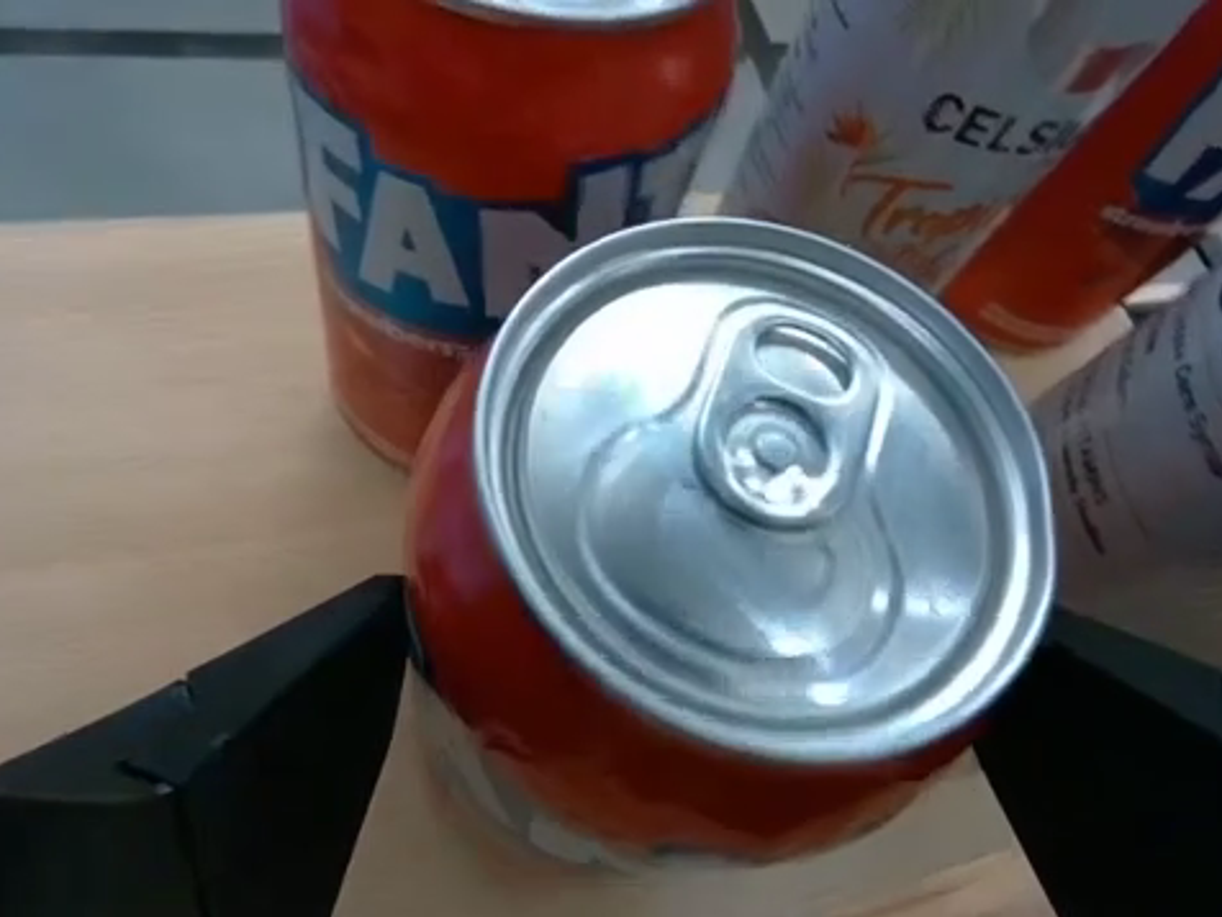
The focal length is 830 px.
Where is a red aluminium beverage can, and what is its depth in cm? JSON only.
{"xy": [730, 527], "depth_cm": 6.9}
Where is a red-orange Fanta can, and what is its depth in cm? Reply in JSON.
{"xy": [507, 116], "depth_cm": 10.3}
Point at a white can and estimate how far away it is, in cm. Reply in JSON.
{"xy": [940, 93], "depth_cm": 13.8}
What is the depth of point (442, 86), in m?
0.10
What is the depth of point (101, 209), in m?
1.38
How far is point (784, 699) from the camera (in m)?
0.06
